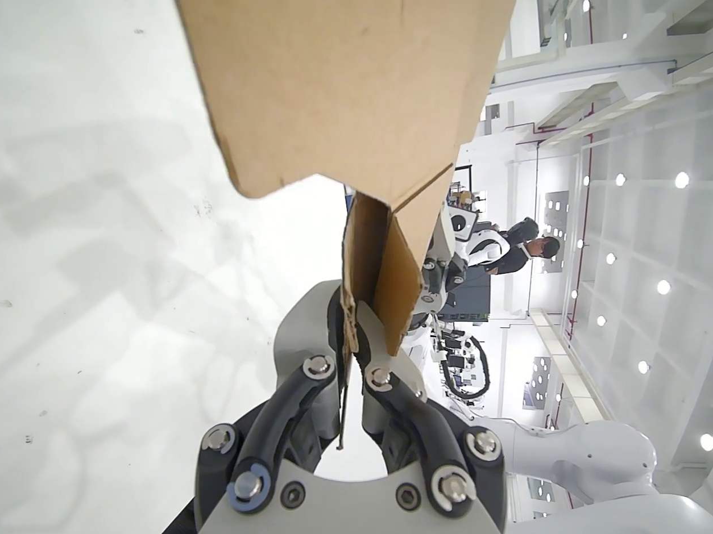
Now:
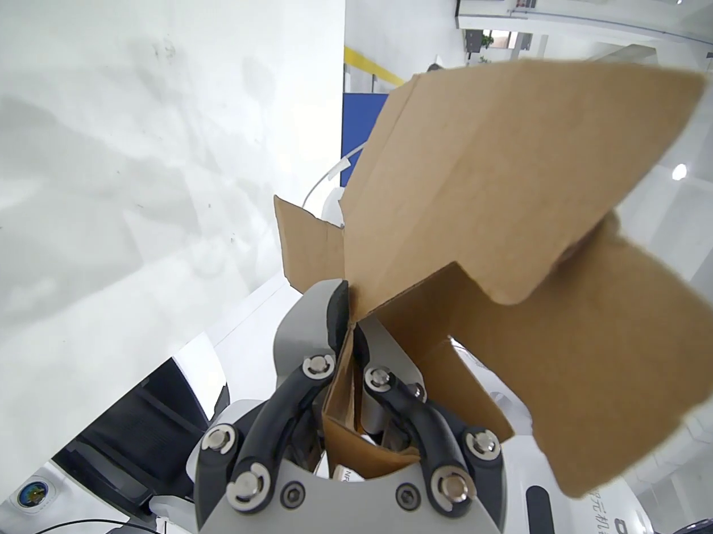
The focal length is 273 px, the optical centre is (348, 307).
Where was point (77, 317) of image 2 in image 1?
[139, 442]
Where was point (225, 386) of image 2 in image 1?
hidden
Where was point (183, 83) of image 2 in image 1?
[220, 229]
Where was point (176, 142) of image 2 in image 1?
[217, 275]
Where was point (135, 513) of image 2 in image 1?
out of view
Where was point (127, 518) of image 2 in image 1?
out of view
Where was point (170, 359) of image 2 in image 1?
hidden
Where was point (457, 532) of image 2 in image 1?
on the gripper
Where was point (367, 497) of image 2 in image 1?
on the gripper
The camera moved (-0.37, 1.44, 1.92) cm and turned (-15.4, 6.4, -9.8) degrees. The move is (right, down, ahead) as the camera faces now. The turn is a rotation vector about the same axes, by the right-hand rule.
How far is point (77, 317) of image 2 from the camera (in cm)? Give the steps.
Same point in image 1: (139, 442)
Lens distortion: too large to triangulate
Depth ≈ 20.7 cm
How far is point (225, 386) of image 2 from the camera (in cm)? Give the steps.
Same point in image 1: hidden, so can't triangulate
Depth ≈ 94.2 cm
